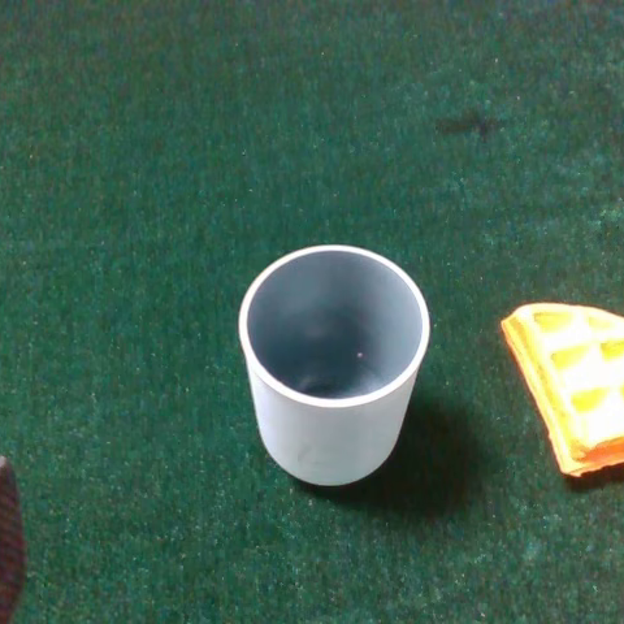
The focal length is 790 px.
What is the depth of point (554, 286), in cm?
43.0
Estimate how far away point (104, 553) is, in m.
0.355
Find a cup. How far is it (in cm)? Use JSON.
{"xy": [333, 363], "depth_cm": 38.0}
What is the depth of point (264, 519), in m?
0.363
